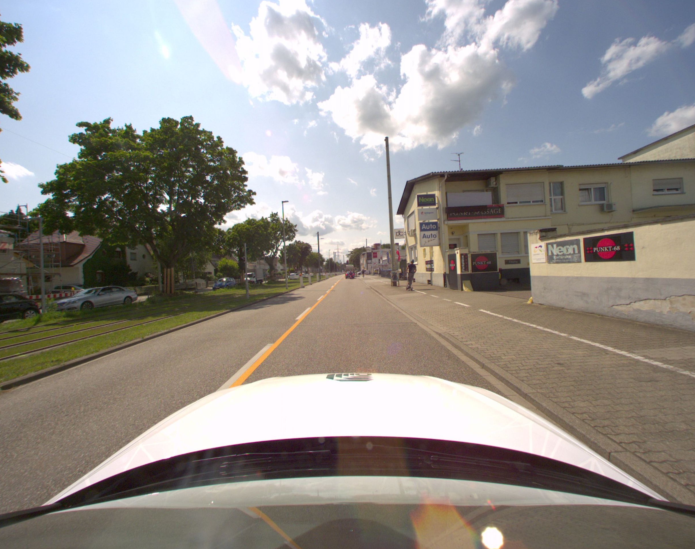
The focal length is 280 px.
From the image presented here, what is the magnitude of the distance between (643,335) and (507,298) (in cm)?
592

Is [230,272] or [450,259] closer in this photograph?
[450,259]

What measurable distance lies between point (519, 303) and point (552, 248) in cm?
201

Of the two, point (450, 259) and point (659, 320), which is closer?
point (659, 320)

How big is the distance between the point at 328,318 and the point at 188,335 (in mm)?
3834

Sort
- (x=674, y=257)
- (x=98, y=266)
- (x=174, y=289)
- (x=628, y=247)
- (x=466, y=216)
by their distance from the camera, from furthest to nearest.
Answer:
(x=98, y=266) → (x=174, y=289) → (x=466, y=216) → (x=628, y=247) → (x=674, y=257)

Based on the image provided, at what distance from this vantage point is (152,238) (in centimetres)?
2374

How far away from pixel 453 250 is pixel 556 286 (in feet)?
28.7

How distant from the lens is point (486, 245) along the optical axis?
17.9 meters

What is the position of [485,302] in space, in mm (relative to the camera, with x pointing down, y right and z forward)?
(990, 5046, 10226)

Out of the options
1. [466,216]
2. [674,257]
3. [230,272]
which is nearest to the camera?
[674,257]

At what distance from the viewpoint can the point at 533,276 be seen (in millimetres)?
8980

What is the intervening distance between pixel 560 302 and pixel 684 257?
10.5ft

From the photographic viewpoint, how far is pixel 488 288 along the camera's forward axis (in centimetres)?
1506

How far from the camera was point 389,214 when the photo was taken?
22.7 metres

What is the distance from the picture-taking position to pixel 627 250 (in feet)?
19.4

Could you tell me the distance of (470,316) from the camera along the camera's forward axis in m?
7.92

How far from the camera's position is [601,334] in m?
5.21

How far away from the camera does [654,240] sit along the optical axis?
17.8ft

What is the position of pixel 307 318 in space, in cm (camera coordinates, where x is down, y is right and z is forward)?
(138, -130, 888)

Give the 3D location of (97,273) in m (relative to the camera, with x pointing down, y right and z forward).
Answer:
(-0.15, -29.07, 32.02)

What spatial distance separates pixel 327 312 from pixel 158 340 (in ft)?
16.8

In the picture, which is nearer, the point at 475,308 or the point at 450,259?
the point at 475,308
